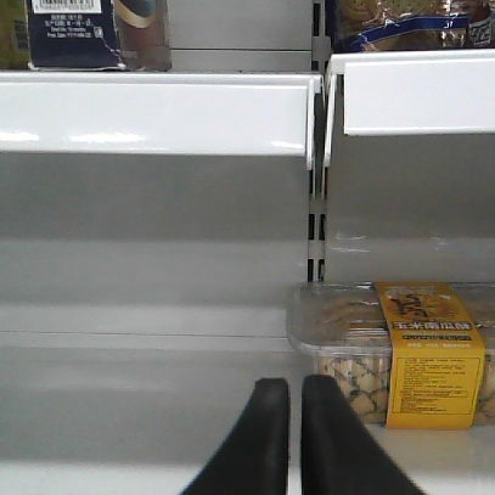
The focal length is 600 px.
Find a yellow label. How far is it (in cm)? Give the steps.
Location: (439, 352)
Opposite edges: (392, 357), (485, 350)
Size in pixels = sqrt((485 - 392)**2 + (357 - 350)**2) = 93 px
Real size ~ 7.4 cm
Depth = focal length * real size / size in pixels = 600 * 7.4 / 93 = 47.7 cm
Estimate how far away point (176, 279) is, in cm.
64.9
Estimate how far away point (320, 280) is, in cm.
64.6
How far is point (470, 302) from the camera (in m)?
0.579
